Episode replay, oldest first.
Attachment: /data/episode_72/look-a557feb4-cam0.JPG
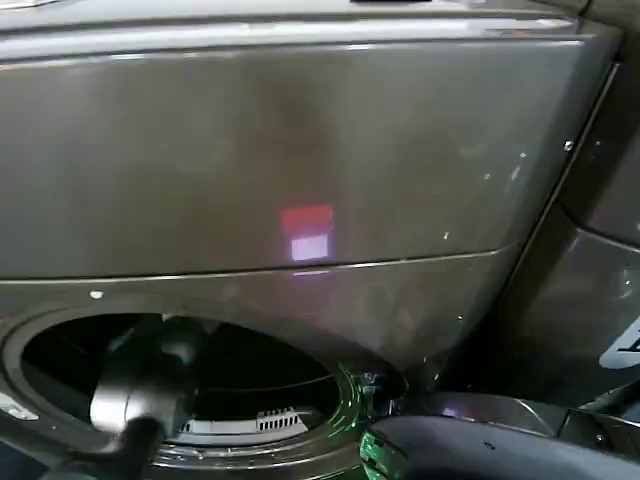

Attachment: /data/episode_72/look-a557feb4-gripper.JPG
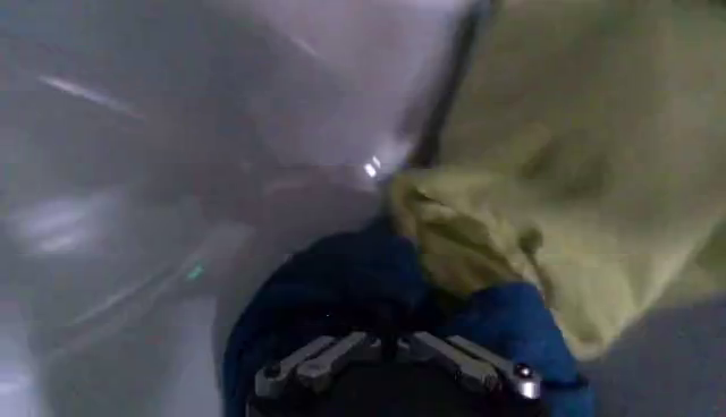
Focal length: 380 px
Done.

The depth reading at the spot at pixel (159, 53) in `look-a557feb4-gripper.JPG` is 5.8 inches.
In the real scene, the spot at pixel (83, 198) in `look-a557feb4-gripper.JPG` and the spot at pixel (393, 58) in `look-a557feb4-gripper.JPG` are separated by 6.1 inches, point to point.
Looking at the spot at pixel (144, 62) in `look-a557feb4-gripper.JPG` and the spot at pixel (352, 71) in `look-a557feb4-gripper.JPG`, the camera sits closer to the spot at pixel (144, 62) in `look-a557feb4-gripper.JPG`.
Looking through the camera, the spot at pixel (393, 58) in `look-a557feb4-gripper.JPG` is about 7.6 inches away.
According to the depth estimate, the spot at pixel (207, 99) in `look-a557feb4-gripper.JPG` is 6.4 inches from the camera.
